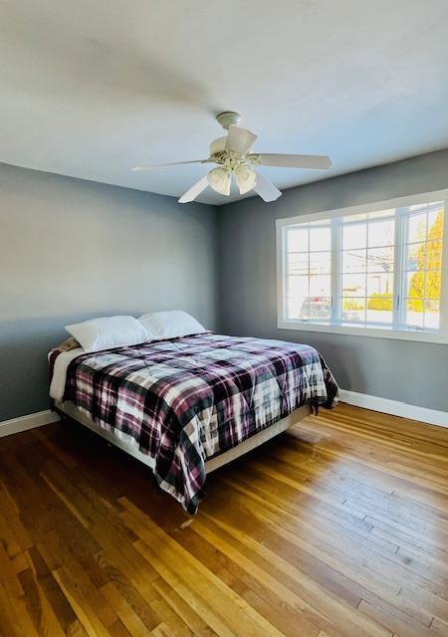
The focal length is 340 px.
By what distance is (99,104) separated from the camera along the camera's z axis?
6.67 feet

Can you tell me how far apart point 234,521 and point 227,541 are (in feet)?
0.53

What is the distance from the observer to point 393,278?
10.8ft

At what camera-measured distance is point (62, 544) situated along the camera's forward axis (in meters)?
1.78

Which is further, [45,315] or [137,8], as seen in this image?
[45,315]

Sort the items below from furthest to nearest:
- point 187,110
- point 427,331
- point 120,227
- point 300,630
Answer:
point 120,227, point 427,331, point 187,110, point 300,630

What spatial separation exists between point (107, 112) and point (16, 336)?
2.13 meters

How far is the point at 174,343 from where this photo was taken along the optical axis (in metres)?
3.32

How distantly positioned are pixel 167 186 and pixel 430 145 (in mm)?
2528

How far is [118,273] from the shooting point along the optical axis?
3.79m

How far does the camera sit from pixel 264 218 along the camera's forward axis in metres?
4.24

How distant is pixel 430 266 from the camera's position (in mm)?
3051

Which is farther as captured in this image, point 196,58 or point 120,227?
point 120,227

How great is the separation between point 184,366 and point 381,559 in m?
1.55

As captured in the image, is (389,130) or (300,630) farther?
(389,130)

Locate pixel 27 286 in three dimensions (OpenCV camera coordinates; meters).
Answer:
(-1.84, -0.30, 3.16)

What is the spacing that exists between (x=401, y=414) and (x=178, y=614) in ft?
8.86

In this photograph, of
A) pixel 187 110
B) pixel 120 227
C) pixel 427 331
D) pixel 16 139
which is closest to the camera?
pixel 187 110

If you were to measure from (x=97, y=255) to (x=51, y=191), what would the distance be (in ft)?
2.36

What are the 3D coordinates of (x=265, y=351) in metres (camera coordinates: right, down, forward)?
(0.34, 0.28, 2.80)

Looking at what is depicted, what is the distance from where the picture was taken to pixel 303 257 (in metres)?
3.99

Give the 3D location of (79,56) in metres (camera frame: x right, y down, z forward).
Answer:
(-0.69, -1.25, 1.61)

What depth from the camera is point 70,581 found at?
155cm
